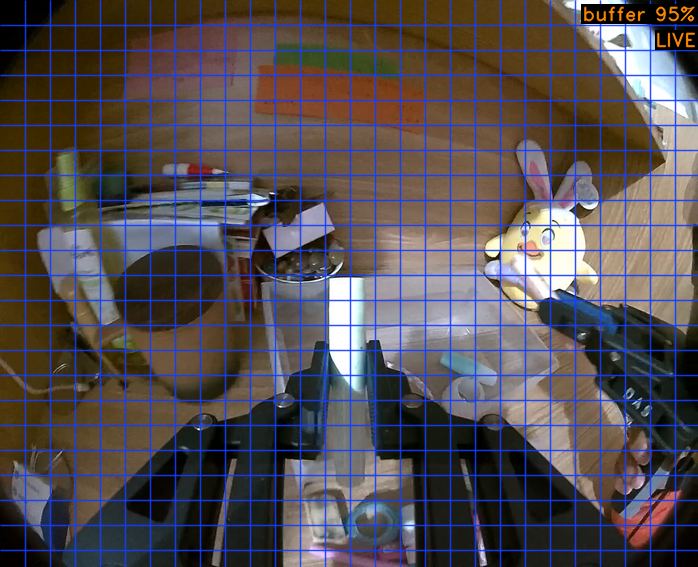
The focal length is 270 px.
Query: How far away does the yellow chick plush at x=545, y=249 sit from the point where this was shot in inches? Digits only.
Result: 12.6
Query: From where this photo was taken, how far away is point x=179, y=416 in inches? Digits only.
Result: 7.3
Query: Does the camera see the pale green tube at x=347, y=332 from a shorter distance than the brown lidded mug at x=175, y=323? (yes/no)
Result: Yes
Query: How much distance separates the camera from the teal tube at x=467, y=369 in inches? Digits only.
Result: 10.3
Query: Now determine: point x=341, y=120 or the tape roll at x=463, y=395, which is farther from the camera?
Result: point x=341, y=120
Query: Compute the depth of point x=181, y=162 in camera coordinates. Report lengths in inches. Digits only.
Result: 10.1
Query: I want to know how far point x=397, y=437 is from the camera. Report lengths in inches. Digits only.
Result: 2.5
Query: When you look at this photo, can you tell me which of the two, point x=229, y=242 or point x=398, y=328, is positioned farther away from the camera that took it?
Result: point x=398, y=328
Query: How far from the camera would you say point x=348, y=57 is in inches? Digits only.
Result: 9.0
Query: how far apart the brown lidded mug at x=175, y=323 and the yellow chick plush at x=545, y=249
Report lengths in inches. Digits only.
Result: 17.6
